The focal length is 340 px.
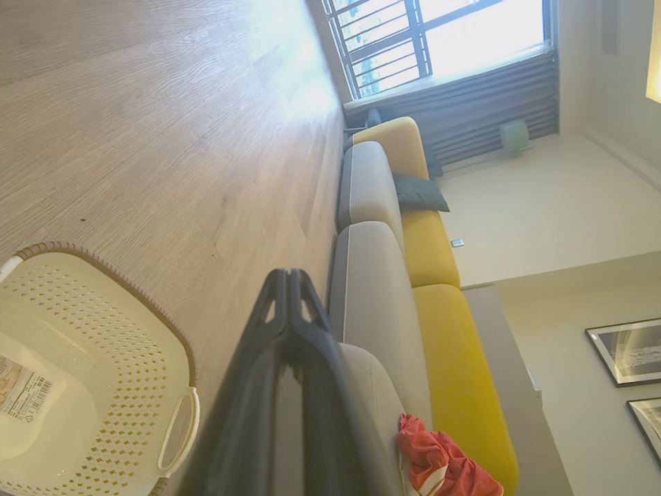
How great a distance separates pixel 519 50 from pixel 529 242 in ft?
7.668

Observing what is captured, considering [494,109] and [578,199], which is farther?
[494,109]

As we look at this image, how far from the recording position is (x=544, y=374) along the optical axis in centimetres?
243.1

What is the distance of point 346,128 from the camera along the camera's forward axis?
3546mm

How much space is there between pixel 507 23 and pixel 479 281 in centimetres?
310.3

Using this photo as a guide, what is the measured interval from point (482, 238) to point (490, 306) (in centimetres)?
77.5

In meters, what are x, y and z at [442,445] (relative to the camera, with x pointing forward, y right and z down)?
(0.701, 0.222, 0.396)

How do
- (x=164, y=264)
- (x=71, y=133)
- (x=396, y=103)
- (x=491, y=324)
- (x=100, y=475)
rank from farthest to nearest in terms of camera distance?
(x=396, y=103) → (x=491, y=324) → (x=164, y=264) → (x=71, y=133) → (x=100, y=475)

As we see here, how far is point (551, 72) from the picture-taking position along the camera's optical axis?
11.699 feet

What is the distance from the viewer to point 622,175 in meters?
3.186

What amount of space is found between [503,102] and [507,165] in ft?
2.205

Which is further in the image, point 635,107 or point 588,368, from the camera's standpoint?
point 635,107

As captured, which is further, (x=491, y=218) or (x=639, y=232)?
(x=491, y=218)

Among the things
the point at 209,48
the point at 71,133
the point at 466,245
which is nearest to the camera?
the point at 71,133

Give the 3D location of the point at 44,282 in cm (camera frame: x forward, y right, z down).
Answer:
(36.3, -34.1, 4.2)

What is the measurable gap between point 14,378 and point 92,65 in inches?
22.16

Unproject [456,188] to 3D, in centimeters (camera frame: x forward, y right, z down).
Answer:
(376.1, 135.2, -65.1)

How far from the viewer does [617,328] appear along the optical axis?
2.502 meters

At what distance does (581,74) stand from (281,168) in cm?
387.2

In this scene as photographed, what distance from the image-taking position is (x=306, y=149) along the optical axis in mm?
1909

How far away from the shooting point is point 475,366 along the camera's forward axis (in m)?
1.790

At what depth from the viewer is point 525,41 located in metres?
3.904

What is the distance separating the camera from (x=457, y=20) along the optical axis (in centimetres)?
374.5
